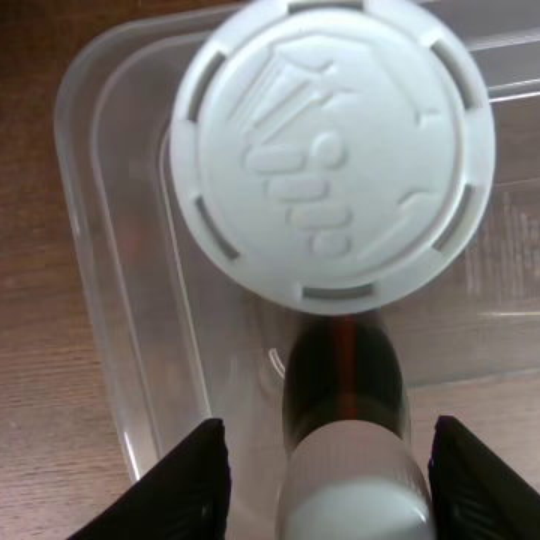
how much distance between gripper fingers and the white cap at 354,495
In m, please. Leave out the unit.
0.019
